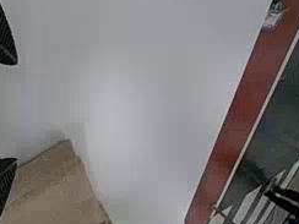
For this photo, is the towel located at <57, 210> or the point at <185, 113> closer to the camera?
The towel located at <57, 210>
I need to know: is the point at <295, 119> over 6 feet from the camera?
Yes
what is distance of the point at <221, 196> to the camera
11.6 feet
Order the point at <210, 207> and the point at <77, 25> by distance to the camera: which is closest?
The point at <77, 25>
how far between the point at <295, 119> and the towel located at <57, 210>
14.9 feet
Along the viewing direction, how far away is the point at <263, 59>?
9.4 feet
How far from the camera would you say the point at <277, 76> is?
9.6 feet
